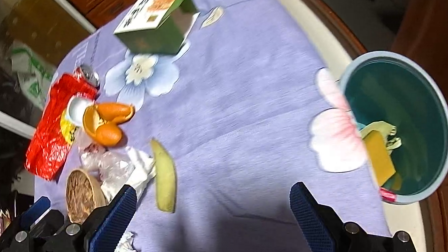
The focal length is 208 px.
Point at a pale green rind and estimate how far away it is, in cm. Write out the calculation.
Location: (164, 176)
Endpoints: (161, 143), (169, 213)
Size in the image = sqrt((169 - 161)^2 + (213 - 143)^2) = 70 px
Actual size ≈ 8.0 cm
Depth = focal length * actual size / size in the image = 208 * 8.0 / 70 = 23.8 cm
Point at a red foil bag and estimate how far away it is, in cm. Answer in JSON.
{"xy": [51, 128], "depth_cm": 29.3}
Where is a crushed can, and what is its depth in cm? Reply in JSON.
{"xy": [90, 75], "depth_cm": 32.3}
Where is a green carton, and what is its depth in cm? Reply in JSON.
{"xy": [156, 21], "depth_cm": 23.7}
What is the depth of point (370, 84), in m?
0.293
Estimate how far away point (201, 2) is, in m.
0.319
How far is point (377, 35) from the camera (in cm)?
44.8
